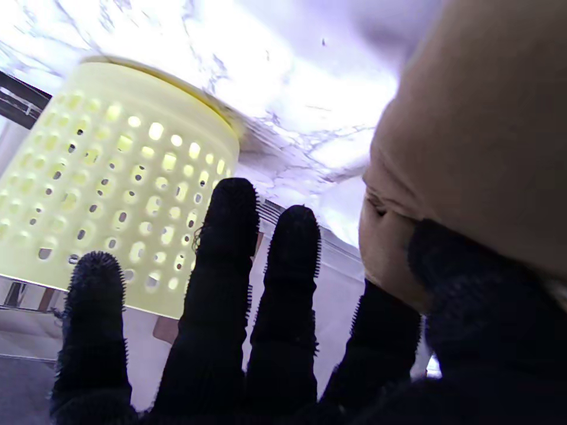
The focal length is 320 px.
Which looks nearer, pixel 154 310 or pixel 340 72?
pixel 340 72

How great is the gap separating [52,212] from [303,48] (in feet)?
0.627

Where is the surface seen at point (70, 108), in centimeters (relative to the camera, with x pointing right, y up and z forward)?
(-15.8, 7.7, 22.9)

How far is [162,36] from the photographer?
0.197 meters

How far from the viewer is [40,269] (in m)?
0.197

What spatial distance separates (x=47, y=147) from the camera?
0.221 meters

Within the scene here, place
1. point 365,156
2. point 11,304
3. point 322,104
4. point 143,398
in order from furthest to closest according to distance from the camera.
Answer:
1. point 143,398
2. point 11,304
3. point 365,156
4. point 322,104

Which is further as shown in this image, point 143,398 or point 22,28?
point 143,398

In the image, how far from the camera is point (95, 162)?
0.220 metres

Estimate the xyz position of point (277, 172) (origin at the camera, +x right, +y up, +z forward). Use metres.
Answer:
(-0.008, 0.051, 0.412)

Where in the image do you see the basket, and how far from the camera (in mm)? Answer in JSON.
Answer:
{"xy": [111, 183], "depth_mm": 221}

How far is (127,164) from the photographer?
22.6cm

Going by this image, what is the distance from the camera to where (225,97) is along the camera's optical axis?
25.2 cm

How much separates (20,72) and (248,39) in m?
0.324

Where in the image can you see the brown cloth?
[513, 135]

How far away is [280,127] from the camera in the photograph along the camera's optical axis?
27.6 centimetres

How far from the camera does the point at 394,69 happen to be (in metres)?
0.166

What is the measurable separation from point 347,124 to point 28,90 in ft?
1.296

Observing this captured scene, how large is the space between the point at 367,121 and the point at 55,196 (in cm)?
22.0
